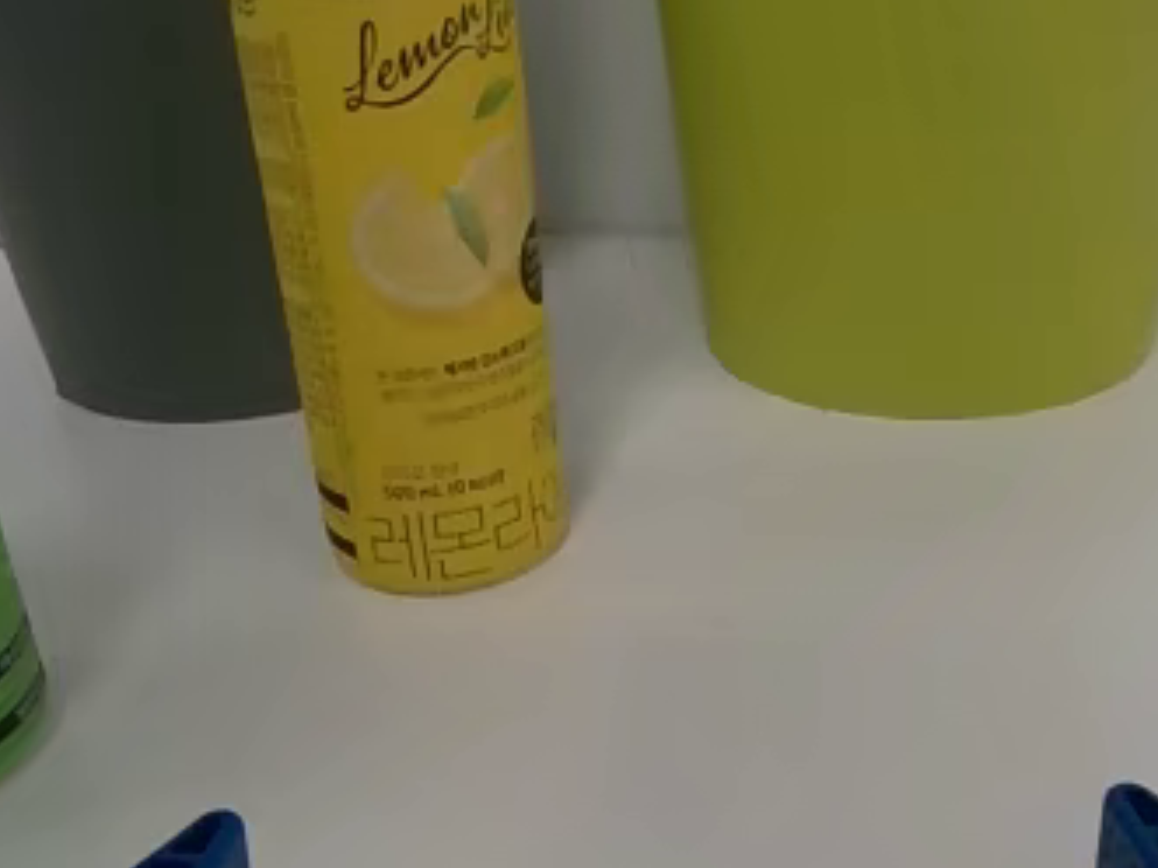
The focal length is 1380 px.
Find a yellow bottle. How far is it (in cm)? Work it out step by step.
Position in the image: (376, 29)
Edge pixels: (255, 156), (524, 111)
Span in the image = √((524 − 255)² + (156 − 111)²) = 273 px
True span ≈ 6.1 cm
Distance from the camera = focal length × true span ÷ span in the image = 1380 × 6.1 ÷ 273 = 30.8 cm
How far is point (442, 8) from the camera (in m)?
0.288
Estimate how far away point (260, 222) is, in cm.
42.2
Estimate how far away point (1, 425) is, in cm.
46.2
